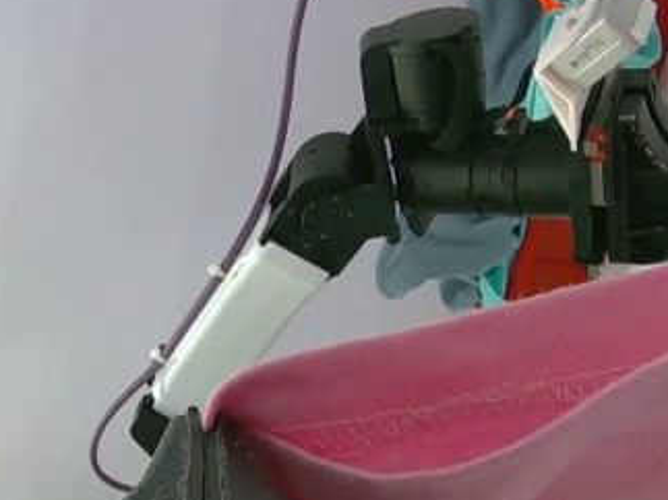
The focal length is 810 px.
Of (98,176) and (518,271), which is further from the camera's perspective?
(98,176)

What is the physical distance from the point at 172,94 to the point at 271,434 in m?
0.887

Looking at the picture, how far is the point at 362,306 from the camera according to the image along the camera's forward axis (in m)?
1.045

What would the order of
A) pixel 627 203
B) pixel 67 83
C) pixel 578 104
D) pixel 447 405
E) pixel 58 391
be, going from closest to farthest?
pixel 447 405 < pixel 578 104 < pixel 627 203 < pixel 67 83 < pixel 58 391

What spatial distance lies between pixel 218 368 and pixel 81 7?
22.51 inches

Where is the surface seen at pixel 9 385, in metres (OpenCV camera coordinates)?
(-0.436, 0.181, 1.031)

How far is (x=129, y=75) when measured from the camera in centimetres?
97.1

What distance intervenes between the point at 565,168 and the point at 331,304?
597 mm

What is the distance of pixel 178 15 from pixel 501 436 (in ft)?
2.935

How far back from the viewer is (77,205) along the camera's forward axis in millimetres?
994

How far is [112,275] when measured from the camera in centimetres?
101.5

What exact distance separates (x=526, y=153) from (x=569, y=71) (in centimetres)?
6.5

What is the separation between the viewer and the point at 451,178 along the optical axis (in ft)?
1.635

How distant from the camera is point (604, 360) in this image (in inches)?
6.14

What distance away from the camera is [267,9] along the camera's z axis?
0.972 meters

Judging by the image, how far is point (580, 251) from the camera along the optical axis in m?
0.483

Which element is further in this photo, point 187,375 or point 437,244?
point 437,244

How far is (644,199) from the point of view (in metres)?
0.470

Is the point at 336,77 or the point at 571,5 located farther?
the point at 336,77

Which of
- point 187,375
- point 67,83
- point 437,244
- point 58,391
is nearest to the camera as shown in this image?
point 187,375

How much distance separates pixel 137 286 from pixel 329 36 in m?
0.386

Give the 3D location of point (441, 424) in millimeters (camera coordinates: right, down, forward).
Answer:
(20, 33, 152)

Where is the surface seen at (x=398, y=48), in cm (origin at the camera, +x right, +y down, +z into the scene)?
(3.4, -11.1, 46.8)
